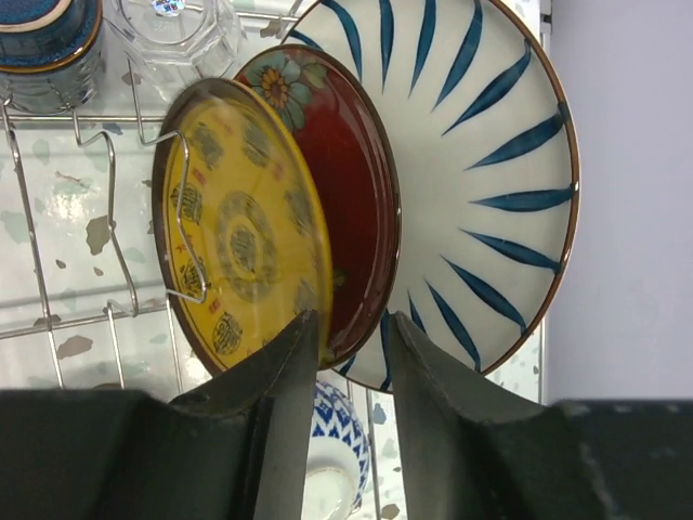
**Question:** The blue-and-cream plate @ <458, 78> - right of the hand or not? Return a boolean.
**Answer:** true

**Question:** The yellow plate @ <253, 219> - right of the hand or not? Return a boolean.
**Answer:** false

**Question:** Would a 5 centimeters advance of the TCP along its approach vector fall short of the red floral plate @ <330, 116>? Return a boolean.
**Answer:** true

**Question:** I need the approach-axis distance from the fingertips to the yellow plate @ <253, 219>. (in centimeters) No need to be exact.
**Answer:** about 5 centimeters

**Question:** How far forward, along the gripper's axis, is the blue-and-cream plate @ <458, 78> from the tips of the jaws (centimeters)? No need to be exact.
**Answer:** about 9 centimeters

